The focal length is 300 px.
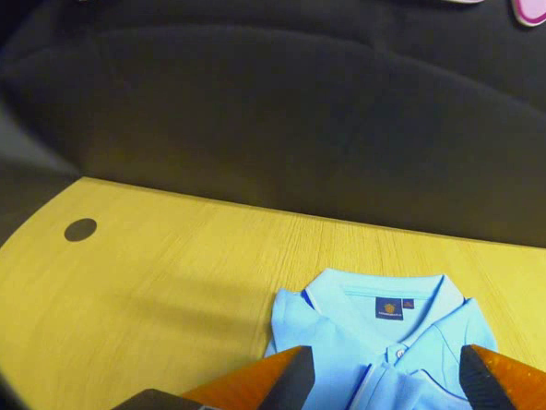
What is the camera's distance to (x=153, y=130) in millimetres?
329

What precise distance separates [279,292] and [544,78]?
0.35 metres

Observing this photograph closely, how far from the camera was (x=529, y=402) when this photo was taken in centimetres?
4.9

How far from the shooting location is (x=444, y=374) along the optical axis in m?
0.18

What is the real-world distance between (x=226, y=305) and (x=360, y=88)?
24.5 centimetres

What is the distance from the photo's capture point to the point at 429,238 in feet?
1.14

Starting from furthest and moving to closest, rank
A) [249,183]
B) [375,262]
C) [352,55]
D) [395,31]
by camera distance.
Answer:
[249,183], [375,262], [352,55], [395,31]

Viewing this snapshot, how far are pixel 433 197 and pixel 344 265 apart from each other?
137 mm

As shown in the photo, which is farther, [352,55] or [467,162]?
[467,162]

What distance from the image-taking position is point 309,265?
1.010 ft

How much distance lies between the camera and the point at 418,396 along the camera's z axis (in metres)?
0.15

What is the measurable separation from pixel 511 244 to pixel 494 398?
0.38m

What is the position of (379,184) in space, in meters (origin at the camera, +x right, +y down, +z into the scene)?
(0.116, -0.027, 0.314)

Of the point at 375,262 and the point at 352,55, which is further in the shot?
the point at 375,262

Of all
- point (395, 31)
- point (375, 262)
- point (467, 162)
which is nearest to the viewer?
point (395, 31)

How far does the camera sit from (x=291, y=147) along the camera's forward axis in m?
0.31

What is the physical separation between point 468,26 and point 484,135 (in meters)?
0.13

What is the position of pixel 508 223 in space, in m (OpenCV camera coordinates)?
(0.305, 0.026, 0.303)

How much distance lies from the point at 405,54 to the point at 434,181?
16.3cm

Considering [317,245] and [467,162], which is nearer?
[467,162]

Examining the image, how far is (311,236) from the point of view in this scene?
1.147ft

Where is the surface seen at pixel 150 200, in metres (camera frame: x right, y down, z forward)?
(-0.183, -0.009, 0.409)

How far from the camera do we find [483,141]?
0.787ft
